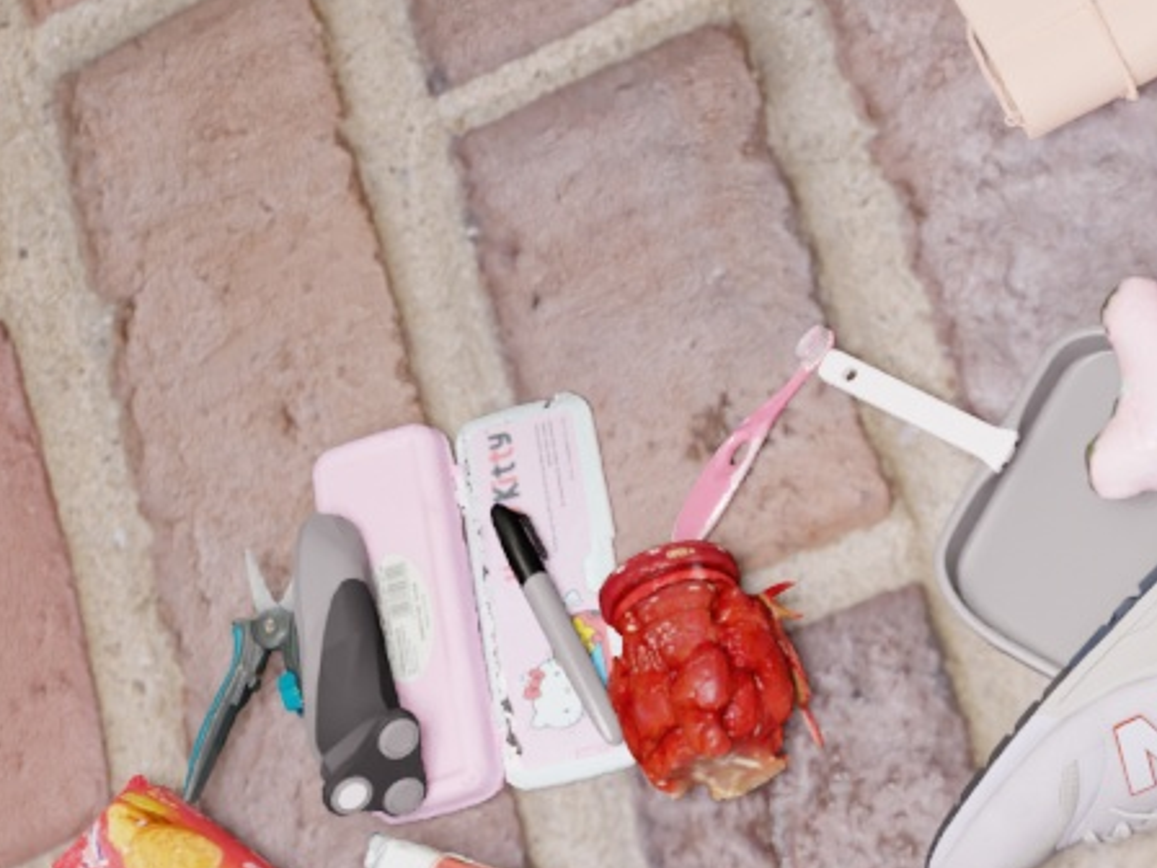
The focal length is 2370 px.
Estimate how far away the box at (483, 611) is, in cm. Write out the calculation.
Opposite edges: (436, 430), (529, 791)
Actual span: about 18.8 cm
Span in pixels = sqrt((529 - 436)^2 + (791 - 430)^2) = 373 px
Distance = focal length * actual span / span in pixels = 2370 * 18.8 / 373 = 119.5 cm
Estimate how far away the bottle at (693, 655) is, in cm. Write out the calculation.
Opposite edges: (713, 542), (713, 797)
Actual span: about 12.0 cm
Span in pixels = 797 - 542 = 255 px
Distance = focal length * actual span / span in pixels = 2370 * 12.0 / 255 = 111.5 cm
